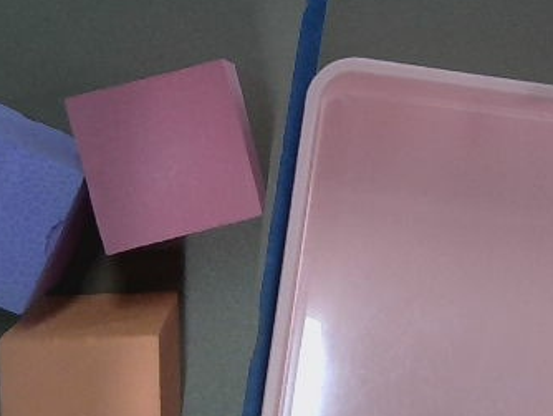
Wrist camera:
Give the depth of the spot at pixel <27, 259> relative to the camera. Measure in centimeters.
29.2 cm

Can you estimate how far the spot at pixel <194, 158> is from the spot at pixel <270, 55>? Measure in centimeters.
7.5 cm

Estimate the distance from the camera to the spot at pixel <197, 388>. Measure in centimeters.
36.2 cm

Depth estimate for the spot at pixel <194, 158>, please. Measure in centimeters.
28.5 cm

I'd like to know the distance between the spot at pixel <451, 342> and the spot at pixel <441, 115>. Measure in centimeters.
10.6 cm

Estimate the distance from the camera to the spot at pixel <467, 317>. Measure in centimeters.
35.4 cm

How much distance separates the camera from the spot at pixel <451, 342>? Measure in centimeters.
35.6 cm

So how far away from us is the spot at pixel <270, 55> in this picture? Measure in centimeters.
33.5 cm

